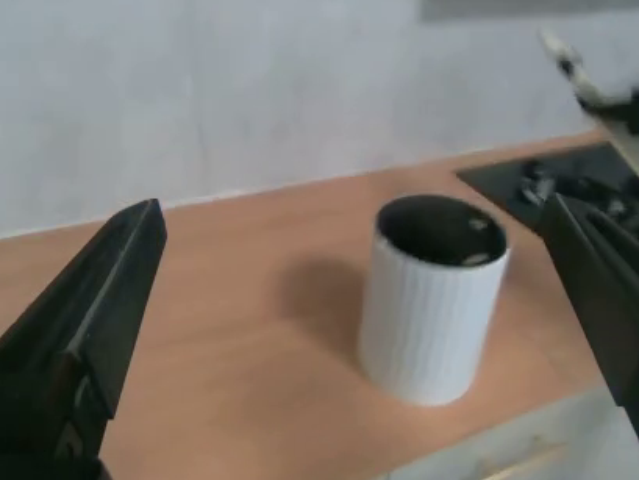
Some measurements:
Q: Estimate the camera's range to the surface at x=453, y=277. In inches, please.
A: Approximately 18.1 in.
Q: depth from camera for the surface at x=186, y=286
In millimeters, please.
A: Approximately 727 mm.
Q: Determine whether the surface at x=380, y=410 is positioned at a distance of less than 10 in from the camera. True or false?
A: False.
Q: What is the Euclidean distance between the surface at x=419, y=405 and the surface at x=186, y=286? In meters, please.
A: Approximately 0.360 m.
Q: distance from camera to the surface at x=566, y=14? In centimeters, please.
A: Approximately 104.2 cm.
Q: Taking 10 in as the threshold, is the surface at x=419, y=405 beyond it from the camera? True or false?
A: True.
